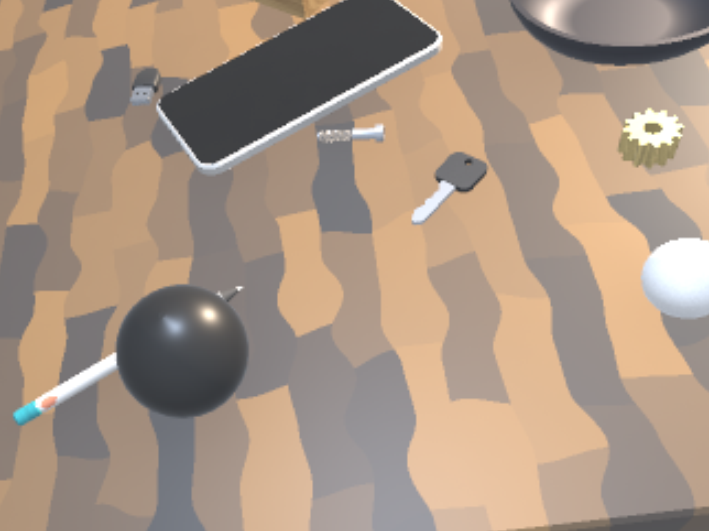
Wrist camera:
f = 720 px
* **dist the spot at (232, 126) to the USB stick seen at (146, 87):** 7.8 cm
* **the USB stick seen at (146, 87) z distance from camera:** 44.2 cm
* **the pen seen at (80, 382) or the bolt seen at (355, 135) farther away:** the bolt
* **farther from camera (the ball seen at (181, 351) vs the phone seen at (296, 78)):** the phone
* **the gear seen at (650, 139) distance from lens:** 35.9 cm
